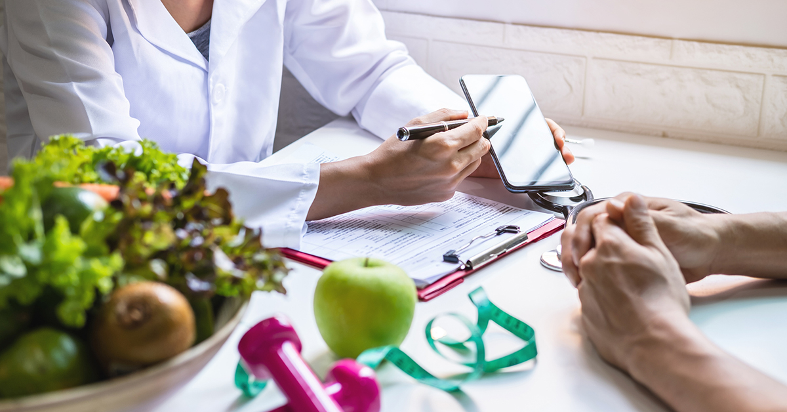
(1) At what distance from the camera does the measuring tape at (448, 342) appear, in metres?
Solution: The camera is 0.707 metres from the measuring tape at (448, 342).
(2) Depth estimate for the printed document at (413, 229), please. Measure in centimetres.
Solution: Somewhere near 89.8 centimetres.
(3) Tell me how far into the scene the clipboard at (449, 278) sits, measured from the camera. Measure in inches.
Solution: Its depth is about 31.4 inches.
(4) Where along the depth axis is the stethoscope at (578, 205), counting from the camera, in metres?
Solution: I'd say 0.893 metres.
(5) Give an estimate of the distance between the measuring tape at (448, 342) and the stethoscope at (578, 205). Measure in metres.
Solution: About 0.260 metres, straight-line.
